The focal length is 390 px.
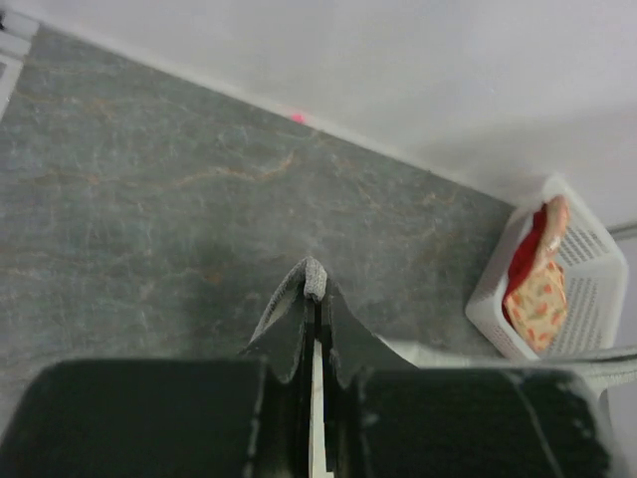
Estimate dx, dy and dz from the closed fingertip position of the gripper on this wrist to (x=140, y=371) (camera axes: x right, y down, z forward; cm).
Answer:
(-1.5, -0.7, -11.5)

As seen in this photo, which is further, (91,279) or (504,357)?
(504,357)

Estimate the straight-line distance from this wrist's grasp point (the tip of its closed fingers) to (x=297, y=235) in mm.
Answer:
415

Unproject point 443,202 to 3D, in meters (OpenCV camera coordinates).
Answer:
(0.218, -0.069, 0.714)

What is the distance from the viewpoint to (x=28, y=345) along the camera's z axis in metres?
0.393

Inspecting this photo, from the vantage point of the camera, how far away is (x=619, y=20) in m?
0.409

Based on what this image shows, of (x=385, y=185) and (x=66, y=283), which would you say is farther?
(x=385, y=185)

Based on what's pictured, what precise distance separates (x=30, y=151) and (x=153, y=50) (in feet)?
0.654

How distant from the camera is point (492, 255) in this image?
0.743 m

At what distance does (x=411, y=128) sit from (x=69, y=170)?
1.574ft

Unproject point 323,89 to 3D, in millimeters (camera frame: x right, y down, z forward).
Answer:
(-1, -215, 554)

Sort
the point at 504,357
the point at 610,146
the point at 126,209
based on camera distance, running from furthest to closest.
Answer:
the point at 504,357, the point at 610,146, the point at 126,209

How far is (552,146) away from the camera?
63.4cm

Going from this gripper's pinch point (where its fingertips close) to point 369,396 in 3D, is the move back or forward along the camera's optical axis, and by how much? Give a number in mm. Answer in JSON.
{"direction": "back", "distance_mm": 116}

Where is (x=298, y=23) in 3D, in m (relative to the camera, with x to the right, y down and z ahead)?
(-0.031, -0.252, 0.451)

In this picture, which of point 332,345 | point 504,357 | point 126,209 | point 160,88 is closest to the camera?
point 332,345

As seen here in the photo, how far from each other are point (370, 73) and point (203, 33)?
8.53 inches

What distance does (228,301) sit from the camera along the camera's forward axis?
49.5 cm

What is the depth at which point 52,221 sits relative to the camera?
427 mm

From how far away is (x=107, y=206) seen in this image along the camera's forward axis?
45.7 cm

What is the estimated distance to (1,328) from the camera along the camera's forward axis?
386 mm

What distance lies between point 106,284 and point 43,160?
157 millimetres

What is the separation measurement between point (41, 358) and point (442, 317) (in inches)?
21.66

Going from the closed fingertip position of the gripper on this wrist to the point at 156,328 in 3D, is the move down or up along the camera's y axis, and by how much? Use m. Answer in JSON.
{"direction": "down", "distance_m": 0.083}

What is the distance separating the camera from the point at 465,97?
54.2cm

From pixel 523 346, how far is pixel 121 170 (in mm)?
599

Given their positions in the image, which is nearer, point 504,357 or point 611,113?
point 611,113
